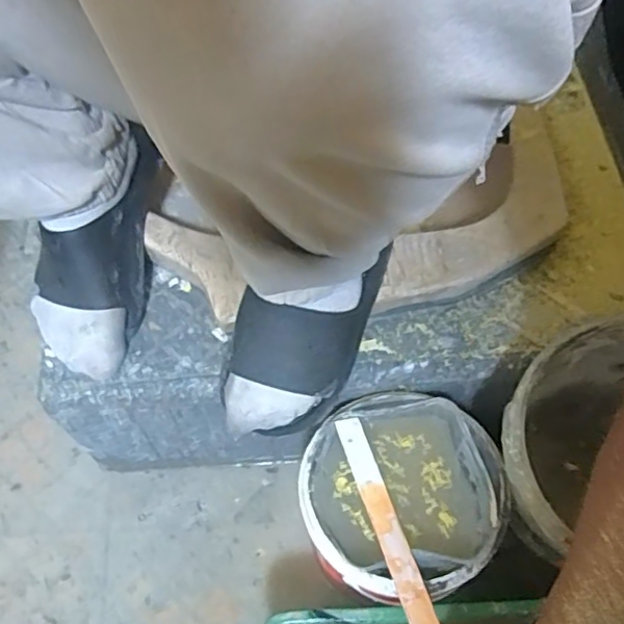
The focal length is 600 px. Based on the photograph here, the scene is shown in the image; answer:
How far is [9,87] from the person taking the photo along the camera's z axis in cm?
46.4

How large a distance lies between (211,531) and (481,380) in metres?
0.358

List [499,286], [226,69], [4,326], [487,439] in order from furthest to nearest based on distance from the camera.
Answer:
[4,326] → [499,286] → [487,439] → [226,69]

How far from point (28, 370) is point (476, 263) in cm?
59.9

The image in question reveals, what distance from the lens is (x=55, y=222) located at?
0.547 metres

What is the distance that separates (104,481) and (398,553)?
1.344ft

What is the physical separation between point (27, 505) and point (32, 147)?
1.456 feet

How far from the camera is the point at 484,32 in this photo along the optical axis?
0.453 feet

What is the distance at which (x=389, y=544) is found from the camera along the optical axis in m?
0.477

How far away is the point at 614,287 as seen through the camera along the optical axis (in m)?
0.617

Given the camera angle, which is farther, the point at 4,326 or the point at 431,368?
the point at 4,326

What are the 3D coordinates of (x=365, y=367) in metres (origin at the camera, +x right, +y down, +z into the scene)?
(0.051, 0.059, 0.575)

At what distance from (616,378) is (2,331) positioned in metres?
0.777

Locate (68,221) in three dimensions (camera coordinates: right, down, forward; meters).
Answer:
(-0.215, -0.074, 0.543)

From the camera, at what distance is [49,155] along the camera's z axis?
1.603 ft

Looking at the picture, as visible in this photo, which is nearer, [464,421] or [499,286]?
[464,421]

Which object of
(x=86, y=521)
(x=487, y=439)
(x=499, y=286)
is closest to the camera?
(x=487, y=439)

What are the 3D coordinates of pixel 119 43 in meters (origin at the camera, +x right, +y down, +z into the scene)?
(-0.041, -0.054, 0.135)

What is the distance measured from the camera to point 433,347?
581 mm

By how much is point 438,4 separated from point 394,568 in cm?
43.7

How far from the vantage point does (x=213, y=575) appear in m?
0.652

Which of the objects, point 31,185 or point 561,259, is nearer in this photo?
point 31,185

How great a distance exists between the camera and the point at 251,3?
116 mm
